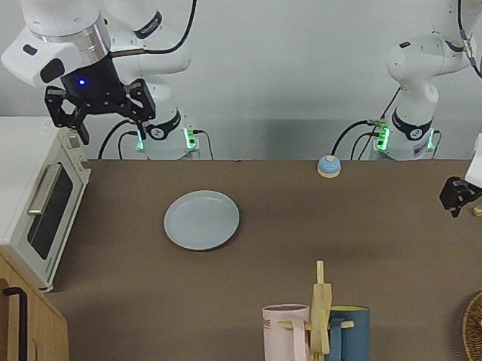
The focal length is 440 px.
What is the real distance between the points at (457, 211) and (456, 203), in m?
0.026
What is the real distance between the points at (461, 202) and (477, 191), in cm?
3.3
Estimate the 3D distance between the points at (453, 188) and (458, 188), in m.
0.008
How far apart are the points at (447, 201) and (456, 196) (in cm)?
3.2
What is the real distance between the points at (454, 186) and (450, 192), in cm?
1.5
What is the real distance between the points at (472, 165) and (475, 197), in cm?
12.7
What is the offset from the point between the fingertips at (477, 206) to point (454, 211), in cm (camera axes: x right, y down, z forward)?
-4.9, 1.0, -2.1
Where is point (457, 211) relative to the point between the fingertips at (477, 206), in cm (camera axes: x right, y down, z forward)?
-4.6, 1.1, -2.7
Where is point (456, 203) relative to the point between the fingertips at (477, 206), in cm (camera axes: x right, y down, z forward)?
-5.5, -0.1, -4.8
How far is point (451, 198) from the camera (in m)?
0.716
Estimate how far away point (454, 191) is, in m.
0.702
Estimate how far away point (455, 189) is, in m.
0.700
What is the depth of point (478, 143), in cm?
61.1
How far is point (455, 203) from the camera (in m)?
0.745
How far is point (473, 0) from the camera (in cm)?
88.1
